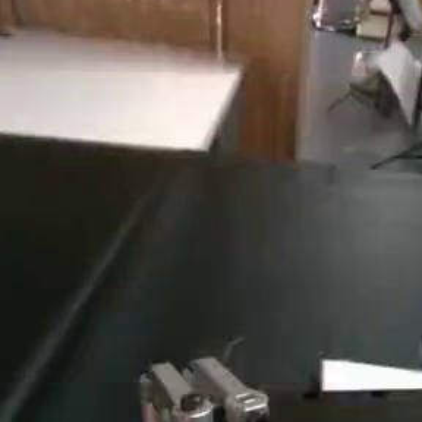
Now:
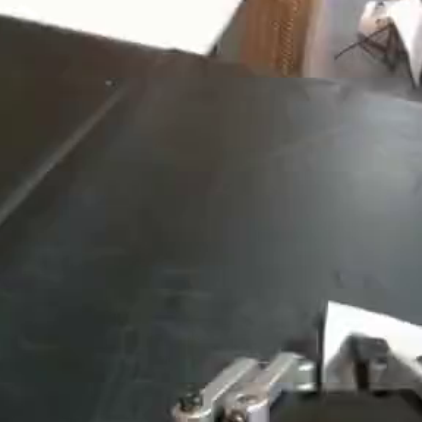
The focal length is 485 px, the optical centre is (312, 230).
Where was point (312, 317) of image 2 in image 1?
[309, 373]
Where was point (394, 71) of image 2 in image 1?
[387, 114]
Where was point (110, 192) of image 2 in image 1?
[149, 286]
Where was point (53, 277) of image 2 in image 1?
[117, 360]
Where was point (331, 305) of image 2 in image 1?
[325, 362]
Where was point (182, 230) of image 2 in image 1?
[208, 312]
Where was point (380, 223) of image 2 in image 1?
[364, 288]
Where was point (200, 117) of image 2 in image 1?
[212, 211]
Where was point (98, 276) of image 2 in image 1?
[150, 355]
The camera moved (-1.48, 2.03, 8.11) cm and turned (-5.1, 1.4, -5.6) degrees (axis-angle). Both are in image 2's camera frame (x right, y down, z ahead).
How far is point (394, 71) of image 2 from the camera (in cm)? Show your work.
Same point in image 1: (387, 114)
Lens distortion: small
Corrected for the turn = (387, 114) rotated by (5.1, -1.4, 5.6) degrees = (390, 75)
Disparity in x = 390 - 394 = -4 px, too small to triangulate
Estimated depth: about 338.6 cm
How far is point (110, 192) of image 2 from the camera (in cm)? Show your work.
Same point in image 1: (149, 286)
Lens distortion: small
Corrected for the turn = (149, 286) rotated by (5.1, -1.4, 5.6) degrees = (134, 226)
Disparity in y = 226 - 192 = 34 px
Pixels from centre = 226 - 230 = -4 px
Depth = (focal length * move down - pixels from centre * move ahead) / disparity = (485 * 2.03 - (-4) * 8.11) / 34 = (984.55 - (-32.44)) / 34 = 1016.99 / 34 = 29.9 cm
